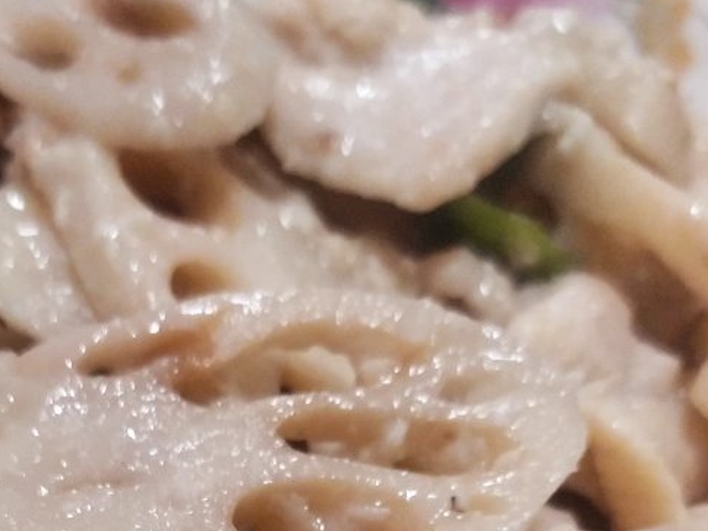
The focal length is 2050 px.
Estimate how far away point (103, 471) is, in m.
0.245
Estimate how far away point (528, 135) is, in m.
0.309
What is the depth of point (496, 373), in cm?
26.0
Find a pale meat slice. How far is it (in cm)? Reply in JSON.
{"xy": [451, 92], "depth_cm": 30.6}
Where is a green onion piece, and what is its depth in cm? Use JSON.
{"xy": [506, 237], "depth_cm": 30.4}
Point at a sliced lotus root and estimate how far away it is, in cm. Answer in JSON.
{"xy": [98, 47], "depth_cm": 29.6}
